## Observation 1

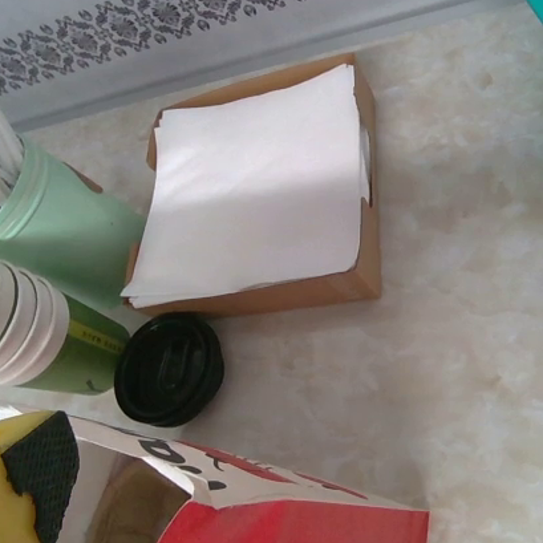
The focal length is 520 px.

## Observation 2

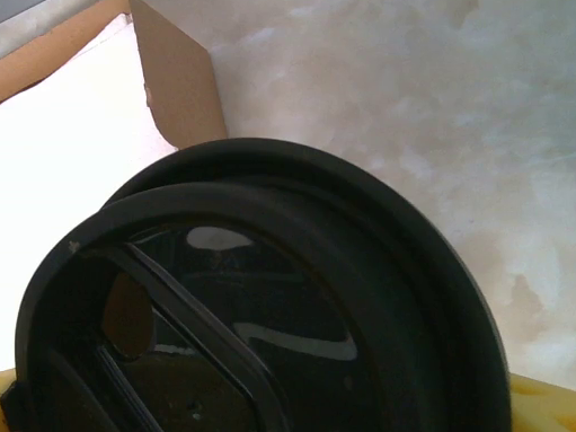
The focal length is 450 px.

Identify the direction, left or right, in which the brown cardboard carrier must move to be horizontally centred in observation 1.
Left.

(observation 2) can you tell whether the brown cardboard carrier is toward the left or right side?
Left.

